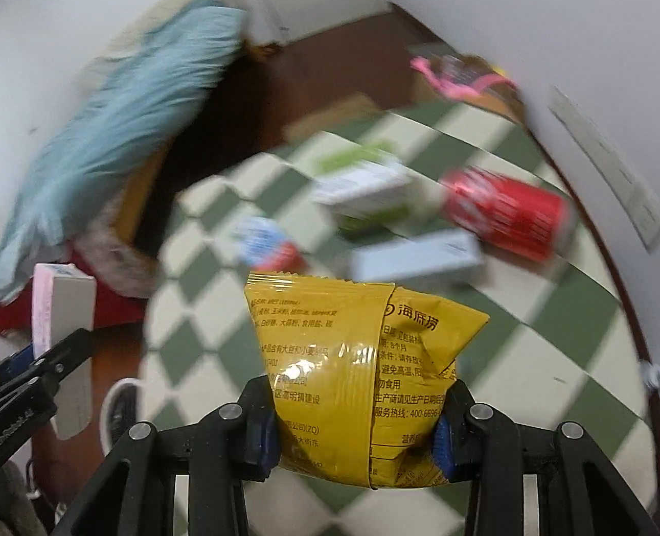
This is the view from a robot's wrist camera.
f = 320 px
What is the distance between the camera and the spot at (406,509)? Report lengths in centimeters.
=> 19.7 cm.
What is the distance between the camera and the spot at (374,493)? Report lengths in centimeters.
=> 21.3 cm.
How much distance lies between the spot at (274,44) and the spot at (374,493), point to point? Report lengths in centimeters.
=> 270.3 cm.
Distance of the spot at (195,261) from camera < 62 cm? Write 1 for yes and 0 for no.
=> 1
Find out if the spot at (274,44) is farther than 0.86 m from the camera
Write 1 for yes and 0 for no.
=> 1
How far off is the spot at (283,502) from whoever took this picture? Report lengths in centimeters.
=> 23.3 cm.
